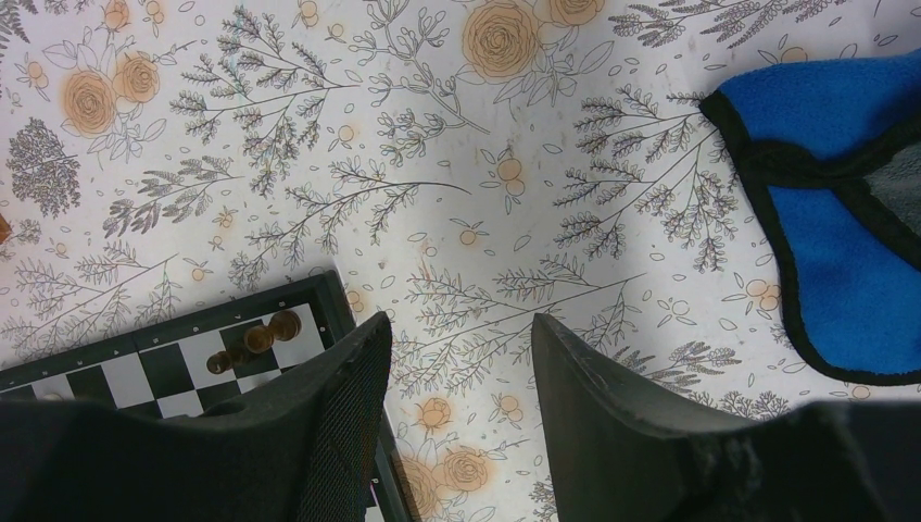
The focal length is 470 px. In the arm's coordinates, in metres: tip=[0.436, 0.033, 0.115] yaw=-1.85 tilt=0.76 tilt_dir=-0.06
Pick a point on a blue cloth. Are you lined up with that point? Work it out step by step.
Blue cloth: pixel (820, 106)
Going straight down, the gripper lands at: (505, 273)
Offset right in the picture ≈ 0.130 m
Offset up in the picture ≈ 0.076 m
Picture right, in the arm's axes = (cos(yaw), sin(yaw)) = (cos(-1.85), sin(-1.85)) = (-0.276, -0.961)
Picture up, in the arm's axes = (-sin(yaw), cos(yaw)) = (0.961, -0.276)
Move = offset right · picture right + offset up · picture up = 0.130 · (-0.276, -0.961) + 0.076 · (0.961, -0.276) = (0.037, -0.146) m
New position = tip + move = (0.436, 0.033) + (0.037, -0.146) = (0.473, -0.113) m
Distance to move = √(0.037² + (-0.146)²) = 0.151 m
Lined up (within 0.02 m)? 0.151 ≥ 0.02, so no
